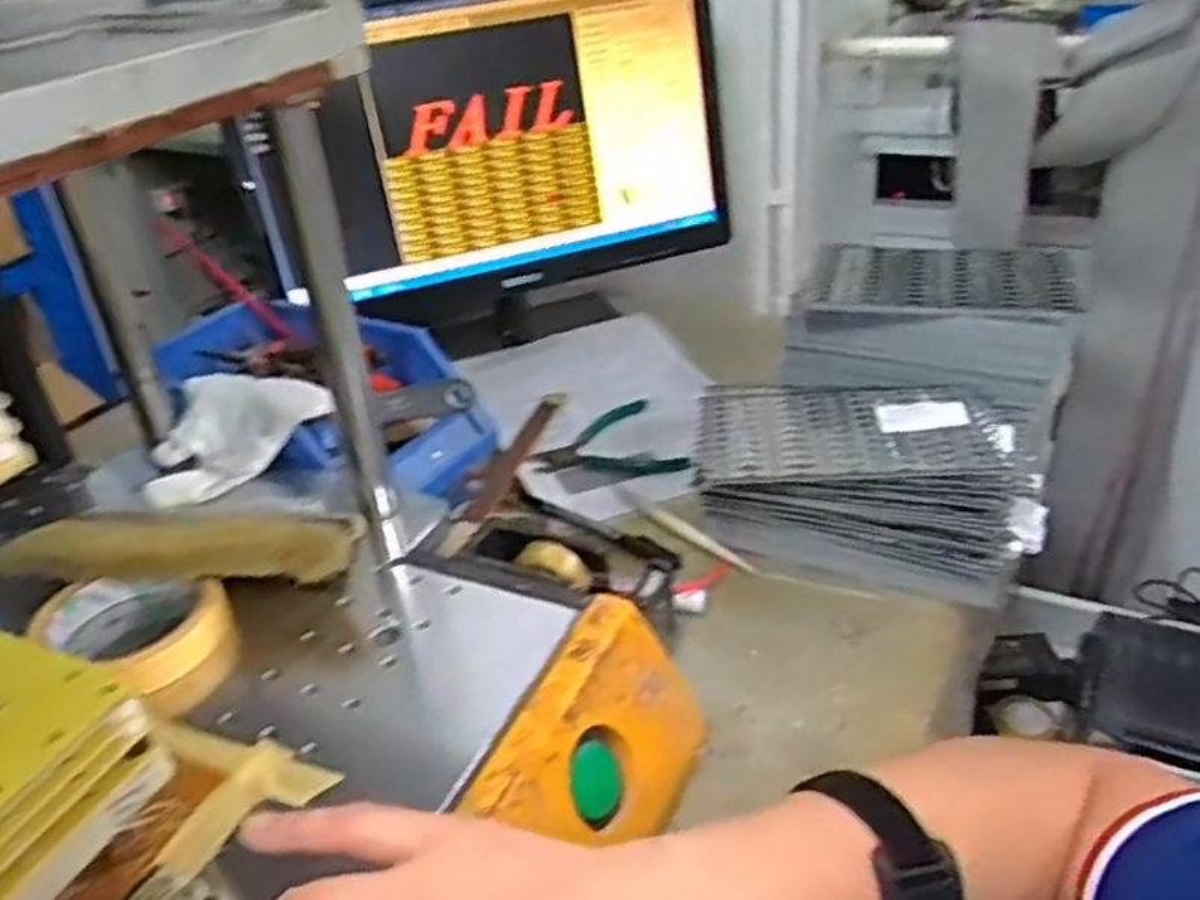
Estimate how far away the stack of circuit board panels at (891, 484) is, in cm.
67.6
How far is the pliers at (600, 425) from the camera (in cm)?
78.9
